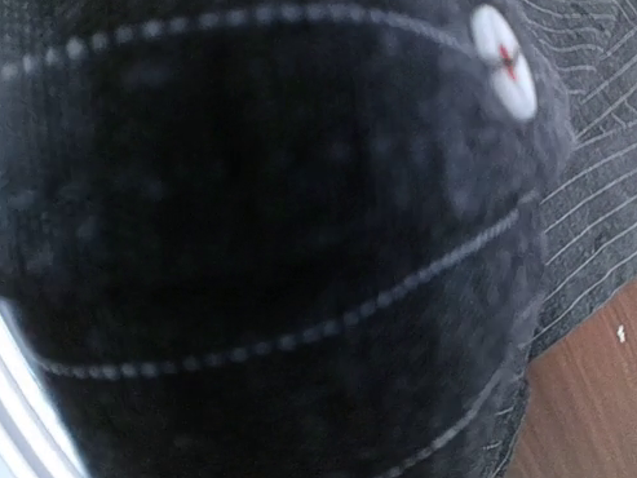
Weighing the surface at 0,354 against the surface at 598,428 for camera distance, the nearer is the surface at 0,354.
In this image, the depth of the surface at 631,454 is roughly 7in.
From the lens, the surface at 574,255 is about 7in away.
